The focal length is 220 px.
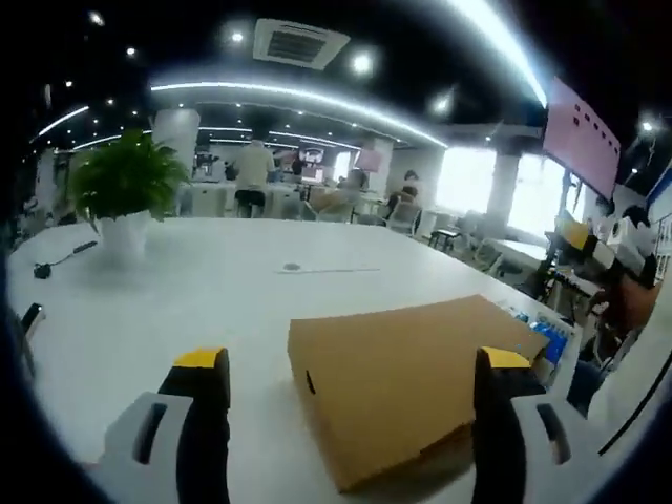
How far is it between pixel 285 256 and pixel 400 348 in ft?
1.566

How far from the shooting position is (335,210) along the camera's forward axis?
102.12 inches

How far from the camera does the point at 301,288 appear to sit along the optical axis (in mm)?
450

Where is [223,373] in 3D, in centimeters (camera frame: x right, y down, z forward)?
(-5.4, 5.0, 7.5)

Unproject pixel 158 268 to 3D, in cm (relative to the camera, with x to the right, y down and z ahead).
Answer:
(-45.0, 2.9, 38.3)

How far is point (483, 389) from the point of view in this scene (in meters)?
0.070

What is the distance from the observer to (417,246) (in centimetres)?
97.0

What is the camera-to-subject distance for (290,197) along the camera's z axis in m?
2.937

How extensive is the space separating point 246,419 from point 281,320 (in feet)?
0.605

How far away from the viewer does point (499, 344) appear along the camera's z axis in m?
0.192

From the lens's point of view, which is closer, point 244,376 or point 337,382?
point 337,382

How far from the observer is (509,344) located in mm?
192

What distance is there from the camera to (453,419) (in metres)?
0.110

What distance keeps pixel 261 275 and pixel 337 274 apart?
0.182m

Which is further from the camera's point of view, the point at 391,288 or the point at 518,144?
the point at 518,144

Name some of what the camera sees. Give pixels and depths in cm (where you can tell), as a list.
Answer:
- white table (210, 289): 37.1 cm
- brown shoe box (415, 373): 15.5 cm
- potted plant (124, 189)

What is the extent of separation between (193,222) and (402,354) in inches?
38.36

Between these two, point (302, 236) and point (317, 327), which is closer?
point (317, 327)
